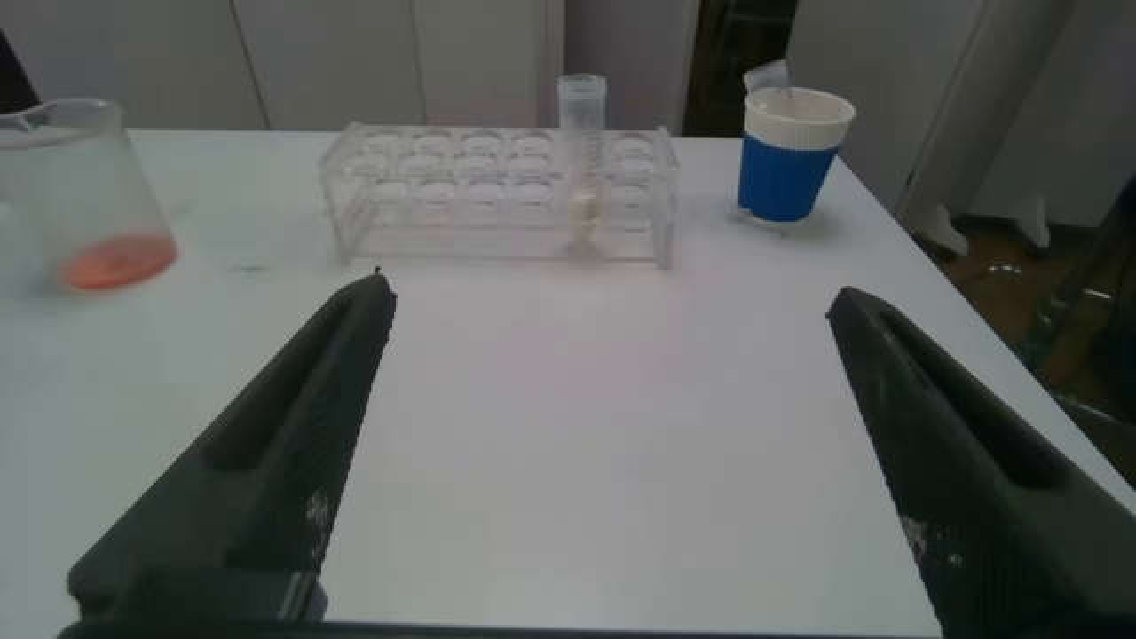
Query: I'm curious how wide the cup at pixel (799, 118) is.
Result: To fit around the cup at pixel (799, 118), the fingers should spread 0.064 m.
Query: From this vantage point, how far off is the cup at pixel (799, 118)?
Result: The depth at the cup at pixel (799, 118) is 0.431 m.
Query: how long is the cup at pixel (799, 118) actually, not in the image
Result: Tip to tip, the cup at pixel (799, 118) measures about 0.101 m.
